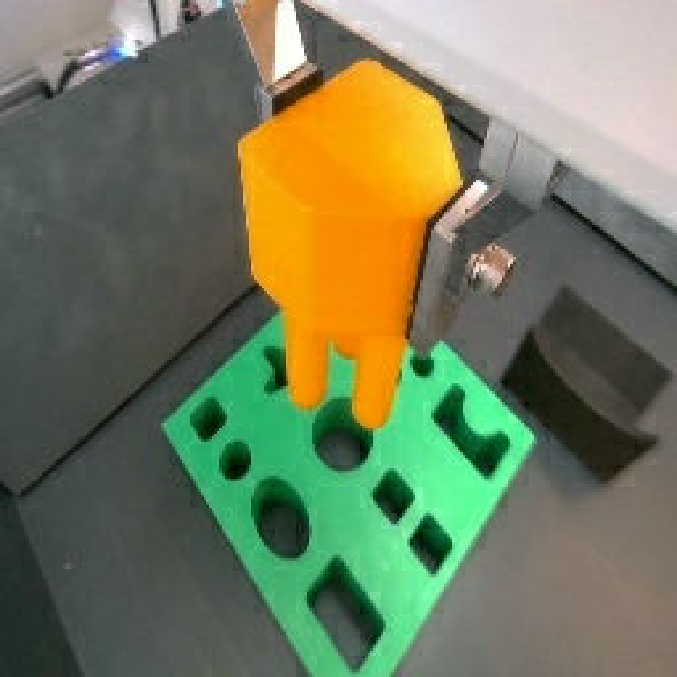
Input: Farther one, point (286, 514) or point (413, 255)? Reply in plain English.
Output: I think point (286, 514).
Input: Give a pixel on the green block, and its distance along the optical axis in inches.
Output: (276, 509), 14.8 inches
